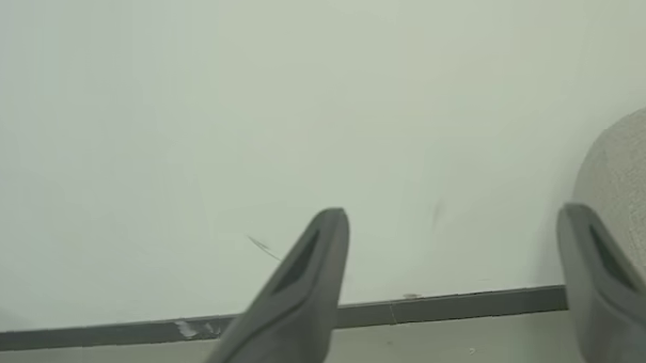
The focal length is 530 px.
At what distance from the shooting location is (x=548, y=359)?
62.7cm

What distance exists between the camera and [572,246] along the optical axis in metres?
0.088

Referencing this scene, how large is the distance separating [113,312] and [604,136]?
80.2 centimetres

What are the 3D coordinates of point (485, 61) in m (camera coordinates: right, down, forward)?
(0.163, -0.121, 0.523)

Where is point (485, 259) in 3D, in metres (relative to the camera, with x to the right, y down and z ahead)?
(0.209, 0.101, 0.666)

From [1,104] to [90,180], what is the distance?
0.137 meters

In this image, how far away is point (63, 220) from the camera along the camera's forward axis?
0.843 m

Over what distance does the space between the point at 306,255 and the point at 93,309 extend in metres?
0.940

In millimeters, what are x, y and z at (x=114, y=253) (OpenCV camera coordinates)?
(-299, 107, 851)

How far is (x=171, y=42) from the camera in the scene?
62.6cm

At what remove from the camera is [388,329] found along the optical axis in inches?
30.50

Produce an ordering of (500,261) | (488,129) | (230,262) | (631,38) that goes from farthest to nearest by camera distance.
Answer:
(230,262)
(500,261)
(488,129)
(631,38)

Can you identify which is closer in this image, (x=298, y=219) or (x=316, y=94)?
(x=316, y=94)

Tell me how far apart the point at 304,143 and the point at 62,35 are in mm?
294

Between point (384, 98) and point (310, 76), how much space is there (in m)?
0.084

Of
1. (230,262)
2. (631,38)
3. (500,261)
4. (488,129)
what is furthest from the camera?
(230,262)

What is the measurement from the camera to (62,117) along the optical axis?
73.5 centimetres

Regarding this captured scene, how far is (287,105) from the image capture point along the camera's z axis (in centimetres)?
62.5

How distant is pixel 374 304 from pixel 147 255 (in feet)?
1.106

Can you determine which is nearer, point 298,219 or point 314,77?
point 314,77

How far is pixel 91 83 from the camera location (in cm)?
69.1

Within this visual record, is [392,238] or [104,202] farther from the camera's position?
[104,202]

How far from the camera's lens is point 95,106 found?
2.325 feet
